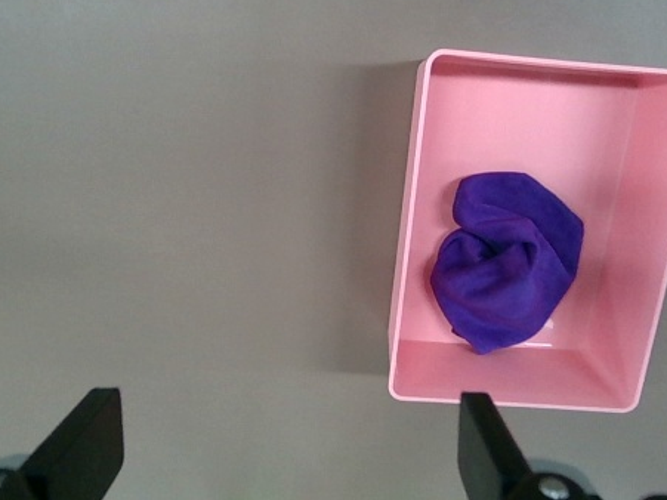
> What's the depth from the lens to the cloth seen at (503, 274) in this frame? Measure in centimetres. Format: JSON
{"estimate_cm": 56.0}
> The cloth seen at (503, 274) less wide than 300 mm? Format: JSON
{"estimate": true}
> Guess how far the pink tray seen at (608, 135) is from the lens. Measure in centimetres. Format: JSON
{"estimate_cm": 57.5}
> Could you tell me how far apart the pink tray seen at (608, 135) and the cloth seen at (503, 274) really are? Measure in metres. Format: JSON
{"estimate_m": 0.178}
